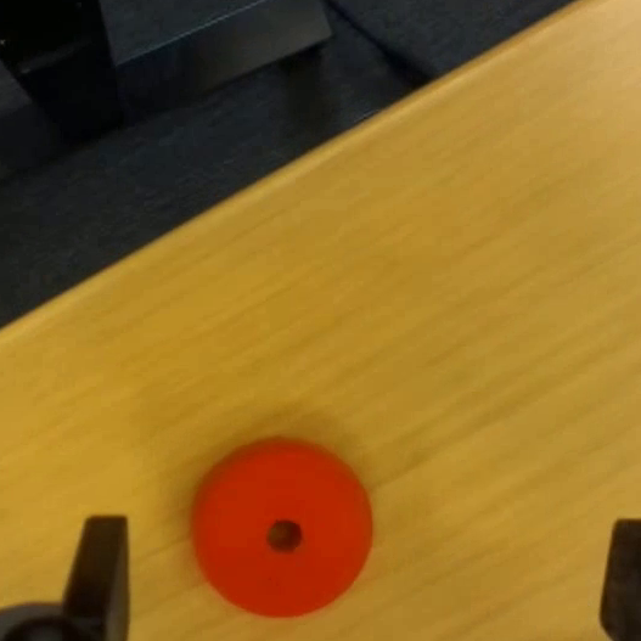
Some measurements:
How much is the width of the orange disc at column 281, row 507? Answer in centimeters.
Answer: That'd be about 3.6 centimeters.
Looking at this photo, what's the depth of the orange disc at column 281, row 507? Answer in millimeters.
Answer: 179 millimeters or so.
